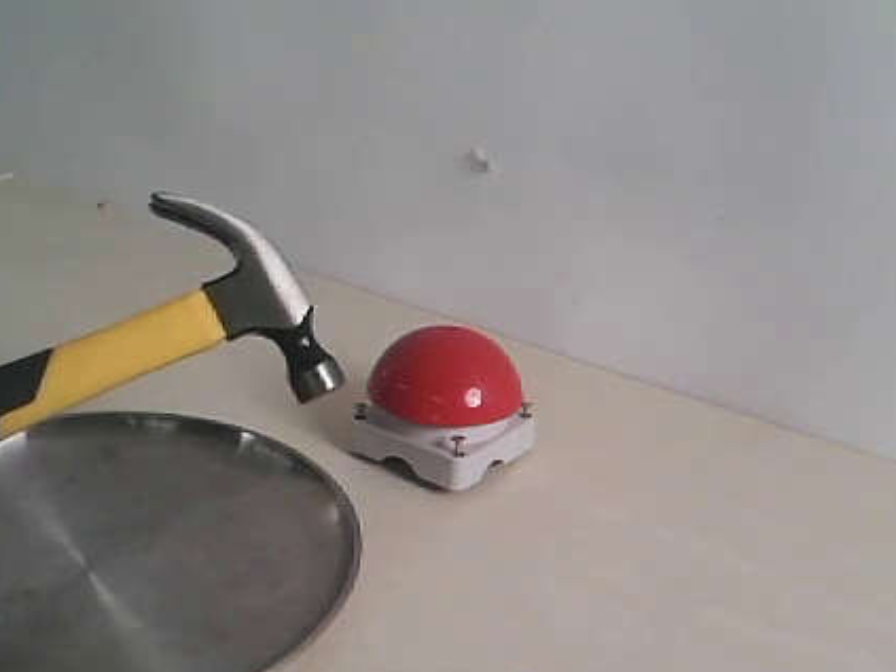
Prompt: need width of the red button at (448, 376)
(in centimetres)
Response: About 8.6 centimetres across.

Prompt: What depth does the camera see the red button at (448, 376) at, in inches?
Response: 22.9 inches or so.

